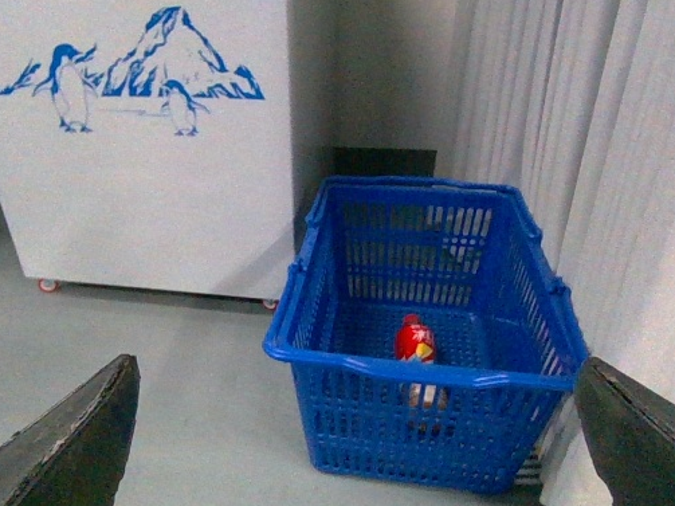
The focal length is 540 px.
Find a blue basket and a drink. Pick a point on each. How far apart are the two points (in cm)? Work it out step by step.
Blue basket: at (376, 431), depth: about 63.4 cm
Drink: at (416, 342), depth: about 80.9 cm
Gap in the image plane: about 11.3 cm
Depth gap = 80.9 - 63.4 = 17.5 cm
Total distance = sqrt(gap in the image plane^2 + depth gap^2) = sqrt(11.3^2 + 17.5^2) = 20.8 cm
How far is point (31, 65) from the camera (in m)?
0.75
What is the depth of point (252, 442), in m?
0.74
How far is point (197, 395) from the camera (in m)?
0.80
